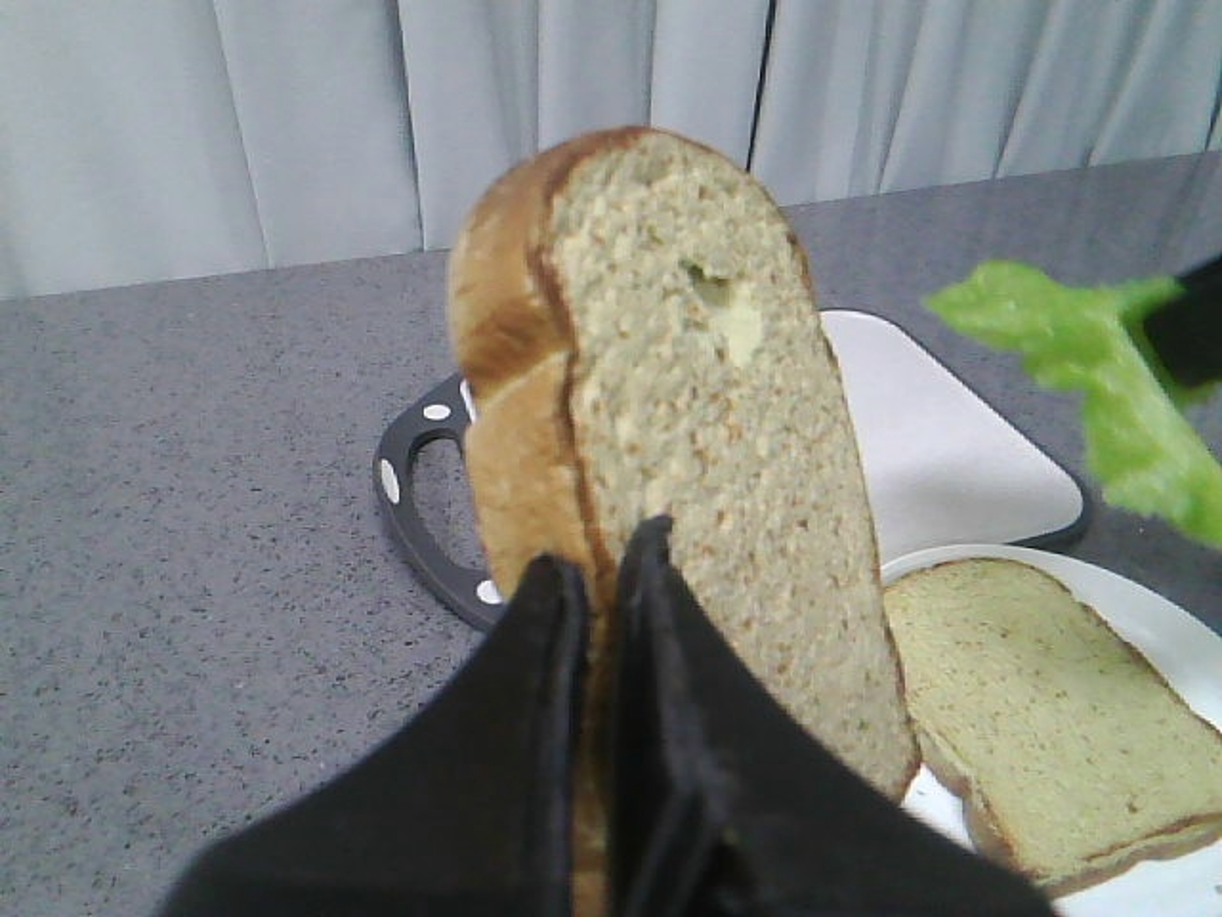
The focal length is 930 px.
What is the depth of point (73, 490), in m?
0.494
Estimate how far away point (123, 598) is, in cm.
43.3
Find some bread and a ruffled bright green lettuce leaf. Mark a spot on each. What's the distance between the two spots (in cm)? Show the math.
Bread: pixel (1079, 763), depth: about 34.9 cm
Ruffled bright green lettuce leaf: pixel (1079, 339), depth: about 33.2 cm
Gap in the image plane: about 15.6 cm
Depth gap = 34.9 - 33.2 = 1.7 cm
Straight-line distance = sqrt(gap in the image plane^2 + depth gap^2) = sqrt(15.6^2 + 1.7^2) = 15.7 cm
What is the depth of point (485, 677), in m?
0.083
